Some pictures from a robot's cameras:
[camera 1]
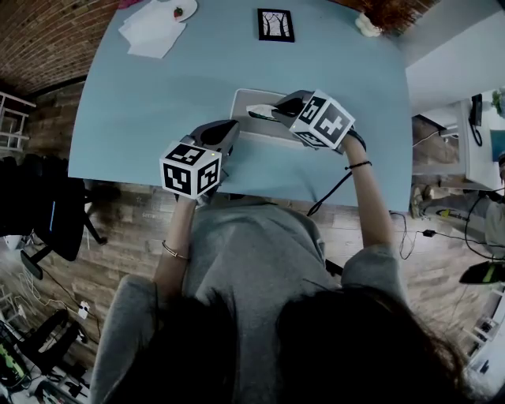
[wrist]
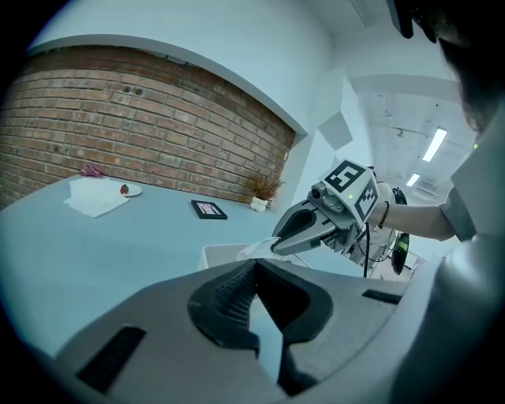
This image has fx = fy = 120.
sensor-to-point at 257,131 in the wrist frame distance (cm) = 73
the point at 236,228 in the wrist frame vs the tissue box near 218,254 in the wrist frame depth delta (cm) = 24
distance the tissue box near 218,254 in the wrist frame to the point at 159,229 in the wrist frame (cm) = 19
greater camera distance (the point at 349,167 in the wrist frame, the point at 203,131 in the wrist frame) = point at 203,131 in the wrist frame
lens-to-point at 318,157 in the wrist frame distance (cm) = 86
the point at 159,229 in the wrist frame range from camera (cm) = 25
